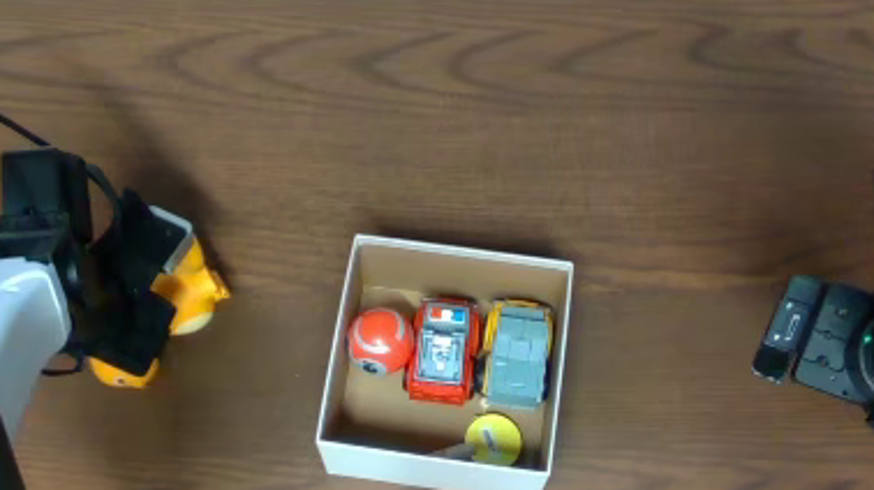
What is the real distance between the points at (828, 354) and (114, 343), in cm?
50.8
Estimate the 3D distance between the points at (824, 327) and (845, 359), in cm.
2.3
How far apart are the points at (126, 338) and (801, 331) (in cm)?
49.1
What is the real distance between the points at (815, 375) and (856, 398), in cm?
2.7
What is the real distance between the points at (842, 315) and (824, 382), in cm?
4.2
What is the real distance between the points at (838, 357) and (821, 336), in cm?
1.5
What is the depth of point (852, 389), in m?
0.63
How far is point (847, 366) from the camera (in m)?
0.63
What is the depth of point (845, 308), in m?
0.63
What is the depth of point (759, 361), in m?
0.66
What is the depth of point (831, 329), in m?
0.63
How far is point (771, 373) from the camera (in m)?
0.66
